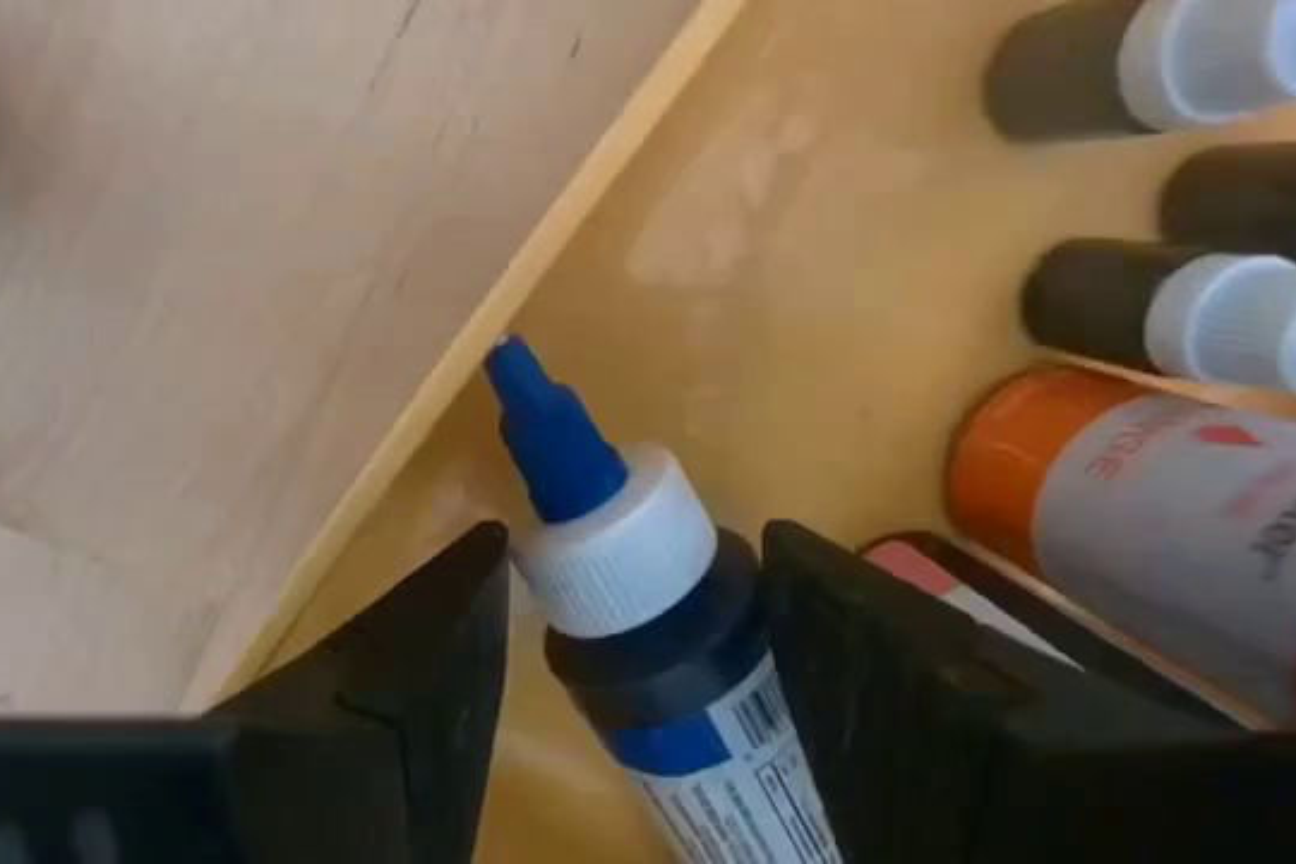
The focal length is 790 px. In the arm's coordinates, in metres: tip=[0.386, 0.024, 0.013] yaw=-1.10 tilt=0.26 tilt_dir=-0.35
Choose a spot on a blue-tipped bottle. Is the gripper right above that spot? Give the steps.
Blue-tipped bottle: pixel (639, 574)
Where the gripper would land: (624, 567)
Error right in the picture: about -0.004 m
Error up in the picture: about 0.005 m
Picture right, in the arm's axes = (cos(yaw), sin(yaw)) = (cos(-1.10), sin(-1.10)) = (0.454, -0.891)
Picture up, in the arm's axes = (-sin(yaw), cos(yaw)) = (0.891, 0.454)
Move = error right * picture right + error up * picture up = -0.004 * (0.454, -0.891) + 0.005 * (0.891, 0.454) = (0.003, 0.006) m
Target = tip + move = (0.386, 0.024) + (0.003, 0.006) = (0.389, 0.030) m
Distance to move = sqrt(0.003^2 + 0.006^2) = 0.007 m
Lined up (within 0.02 m)? 0.007 < 0.02, so yes
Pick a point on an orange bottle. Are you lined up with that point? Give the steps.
Orange bottle: pixel (1131, 488)
Where the gripper would land: (624, 567)
Error right in the picture: about 0.068 m
Error up in the picture: about 0.012 m
Picture right, in the arm's axes = (cos(yaw), sin(yaw)) = (cos(-1.10), sin(-1.10)) = (0.454, -0.891)
Picture up, in the arm's axes = (-sin(yaw), cos(yaw)) = (0.891, 0.454)
Move = error right * picture right + error up * picture up = 0.068 * (0.454, -0.891) + 0.012 * (0.891, 0.454) = (0.042, -0.055) m
Target = tip + move = (0.386, 0.024) + (0.042, -0.055) = (0.428, -0.031) m
Distance to move = sqrt(0.042^2 + (-0.055)^2) = 0.069 m
Lined up (within 0.02 m)? 0.069 >= 0.02, so no
